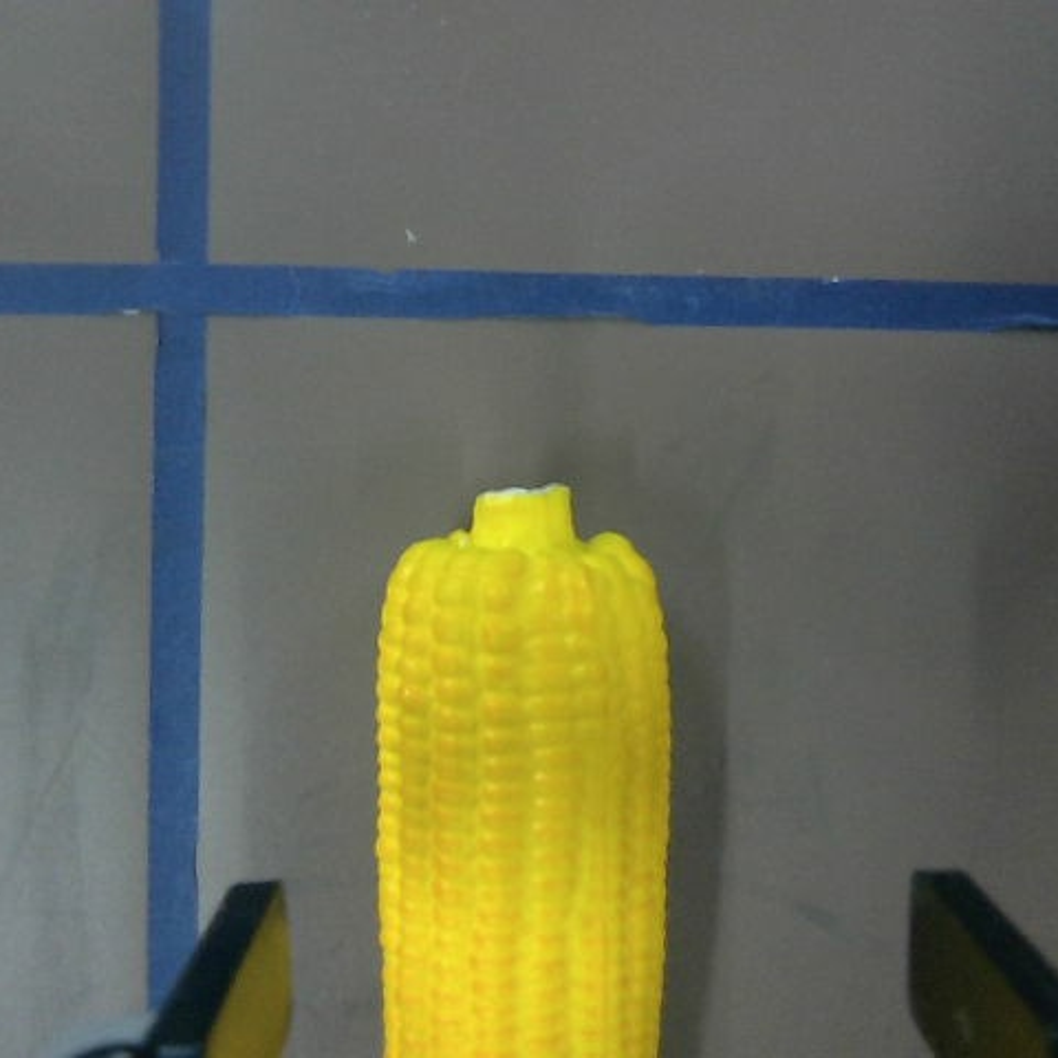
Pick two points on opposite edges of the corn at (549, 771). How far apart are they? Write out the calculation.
True span: about 4.9 cm
Edge pixels: (380, 771), (666, 771)
Span in pixels = 666 - 380 = 286 px
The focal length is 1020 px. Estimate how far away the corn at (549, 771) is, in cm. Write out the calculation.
Depth = focal length * true span / span in pixels = 1020 * 4.9 / 286 = 17.5 cm
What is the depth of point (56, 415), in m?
0.202
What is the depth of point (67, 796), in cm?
20.5
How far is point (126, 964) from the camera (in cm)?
20.6
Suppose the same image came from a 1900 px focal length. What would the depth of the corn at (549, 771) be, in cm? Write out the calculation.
Depth = focal length * true span / span in pixels = 1900 * 4.9 / 286 = 32.6 cm
